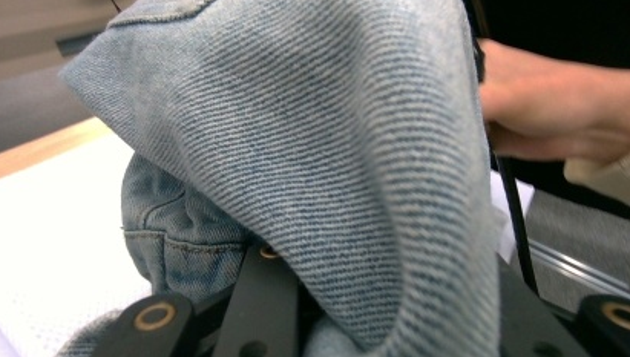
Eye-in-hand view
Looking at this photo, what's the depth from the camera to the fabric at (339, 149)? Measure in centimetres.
Depth: 7.0 centimetres.

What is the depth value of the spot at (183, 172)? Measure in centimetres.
Roughly 8.5 centimetres.

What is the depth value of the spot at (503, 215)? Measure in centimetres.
37.2 centimetres, roughly.

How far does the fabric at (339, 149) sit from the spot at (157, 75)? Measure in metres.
I get 0.050 metres.

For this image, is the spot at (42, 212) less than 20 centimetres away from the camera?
no

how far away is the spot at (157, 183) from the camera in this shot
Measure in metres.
Close to 0.103 metres.

